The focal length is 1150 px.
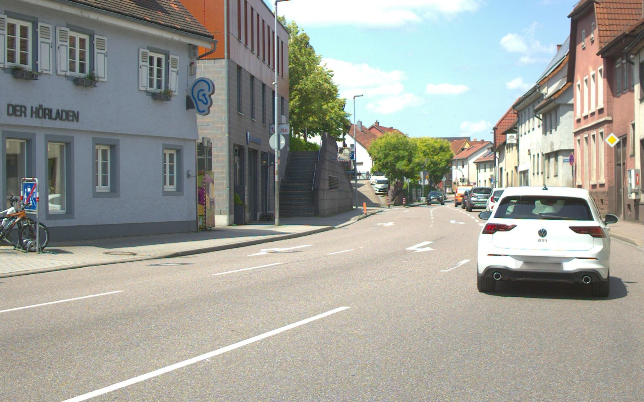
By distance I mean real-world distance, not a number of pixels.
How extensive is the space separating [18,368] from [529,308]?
6874 millimetres

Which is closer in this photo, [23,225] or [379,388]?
[379,388]

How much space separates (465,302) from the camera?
1455 cm

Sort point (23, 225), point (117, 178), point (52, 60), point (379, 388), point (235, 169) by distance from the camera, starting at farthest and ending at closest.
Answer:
point (235, 169) > point (117, 178) > point (52, 60) > point (23, 225) > point (379, 388)

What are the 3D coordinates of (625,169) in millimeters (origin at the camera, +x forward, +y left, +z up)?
(47196, -12553, 1132)

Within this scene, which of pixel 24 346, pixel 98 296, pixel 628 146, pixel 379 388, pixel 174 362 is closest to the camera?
pixel 379 388

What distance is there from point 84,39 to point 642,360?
21.2 metres

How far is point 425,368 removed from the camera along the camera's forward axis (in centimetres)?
956

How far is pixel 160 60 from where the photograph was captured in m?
31.7

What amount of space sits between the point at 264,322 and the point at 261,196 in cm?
3629

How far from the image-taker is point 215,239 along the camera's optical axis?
31393 millimetres

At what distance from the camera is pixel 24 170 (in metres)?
29.9

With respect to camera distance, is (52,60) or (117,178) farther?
(117,178)

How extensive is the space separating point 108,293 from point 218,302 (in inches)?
98.5

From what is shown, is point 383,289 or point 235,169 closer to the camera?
point 383,289

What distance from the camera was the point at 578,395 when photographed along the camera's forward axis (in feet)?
27.6

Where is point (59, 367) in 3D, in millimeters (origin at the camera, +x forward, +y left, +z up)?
(9445, 2139, -1394)

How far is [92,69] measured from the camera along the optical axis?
95.9 feet

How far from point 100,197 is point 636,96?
23.1 metres

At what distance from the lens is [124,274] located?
2014 centimetres

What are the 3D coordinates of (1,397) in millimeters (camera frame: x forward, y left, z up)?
(8095, 2246, -1408)

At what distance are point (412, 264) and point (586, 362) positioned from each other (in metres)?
11.1

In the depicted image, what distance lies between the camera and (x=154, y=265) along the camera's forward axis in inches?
872
